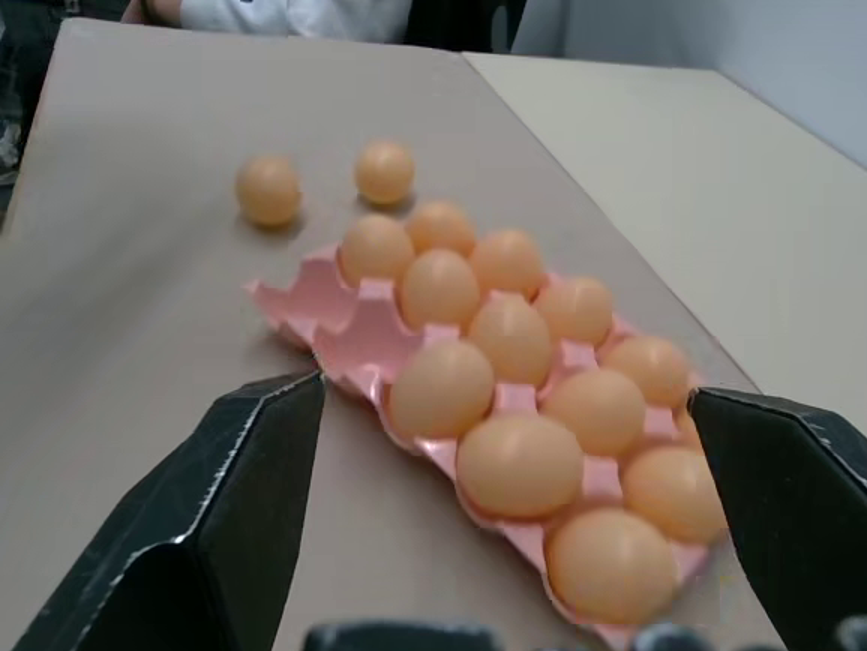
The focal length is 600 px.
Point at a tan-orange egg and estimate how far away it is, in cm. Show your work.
Location: (611, 566)
Edges: (567, 524), (656, 613)
Span in pixels = sqrt((656 - 567)^2 + (613 - 524)^2) = 126 px
Actual span: about 4.1 cm
Depth = focal length * actual span / span in pixels = 600 * 4.1 / 126 = 19.5 cm
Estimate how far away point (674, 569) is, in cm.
20.3
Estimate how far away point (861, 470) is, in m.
0.065
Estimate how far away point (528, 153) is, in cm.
51.2
